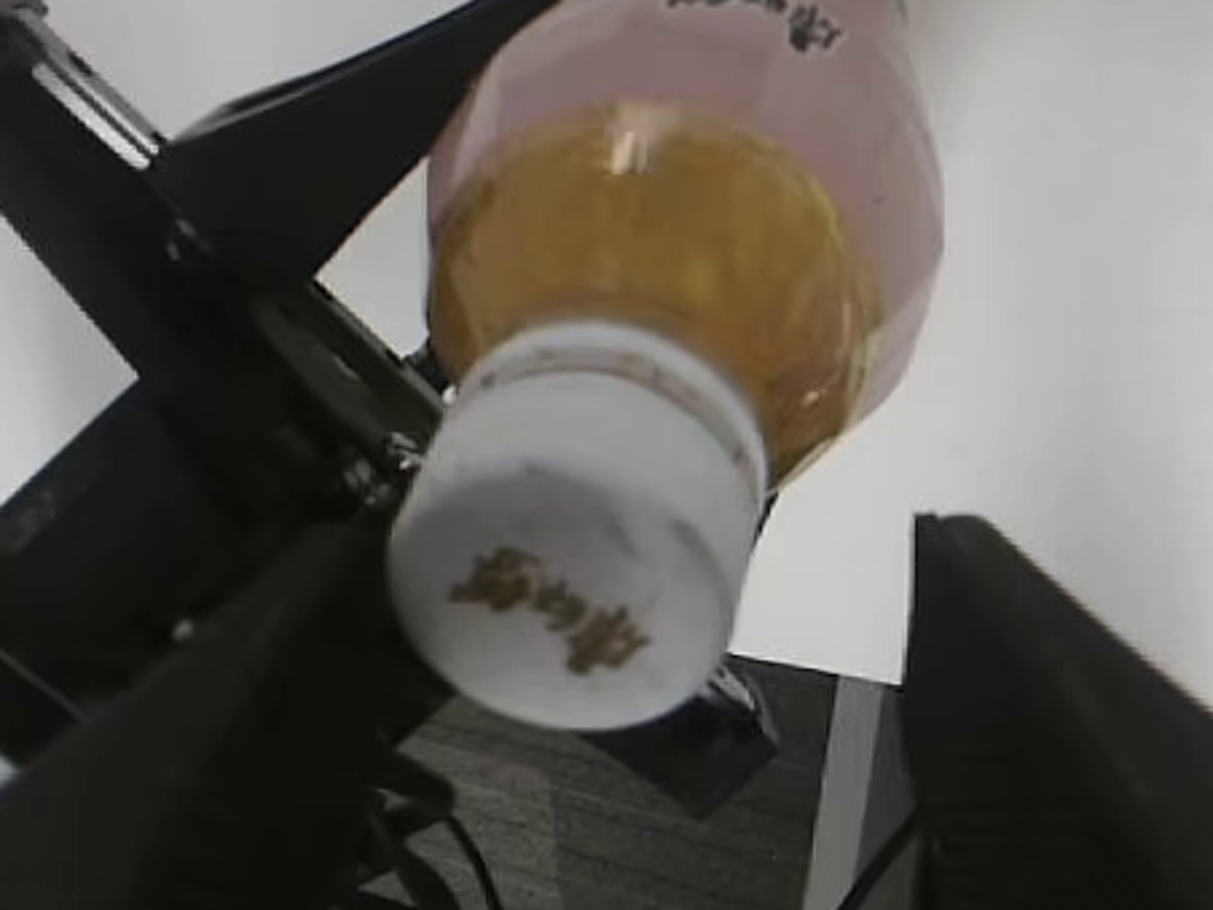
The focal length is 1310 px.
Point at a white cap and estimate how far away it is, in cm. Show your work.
Location: (572, 538)
Endpoints: (502, 713), (670, 344)
Apparent span = sqrt((670 - 502)^2 + (713 - 344)^2) = 405 px
Physical span ≈ 3.2 cm
Distance = focal length * physical span / apparent span = 1310 * 3.2 / 405 = 10.4 cm
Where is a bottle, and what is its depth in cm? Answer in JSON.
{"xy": [685, 181], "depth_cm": 12.0}
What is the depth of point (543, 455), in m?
0.097
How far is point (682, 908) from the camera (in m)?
1.500
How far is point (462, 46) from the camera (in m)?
0.171
